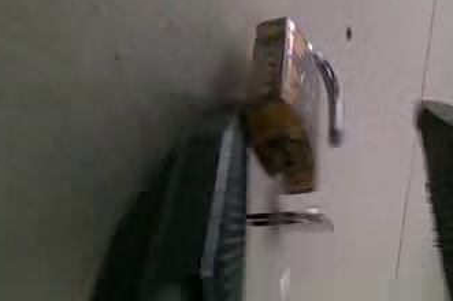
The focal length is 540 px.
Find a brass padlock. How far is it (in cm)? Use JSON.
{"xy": [290, 69], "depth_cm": 10.1}
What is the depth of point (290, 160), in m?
0.107
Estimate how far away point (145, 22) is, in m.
0.090
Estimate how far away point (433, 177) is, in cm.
9.9
